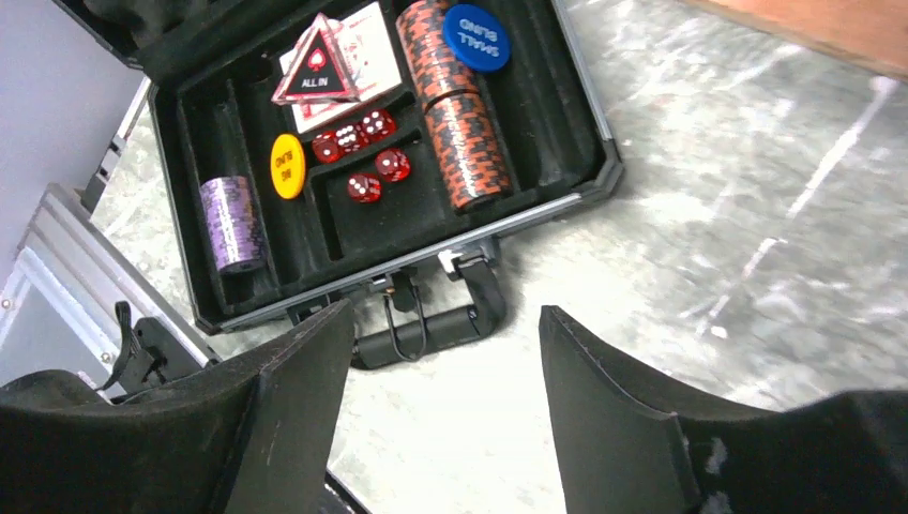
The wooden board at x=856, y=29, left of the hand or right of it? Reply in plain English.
I'm going with right.
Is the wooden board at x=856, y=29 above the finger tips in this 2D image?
Yes.
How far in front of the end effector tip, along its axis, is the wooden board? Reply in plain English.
171mm along the approach axis.
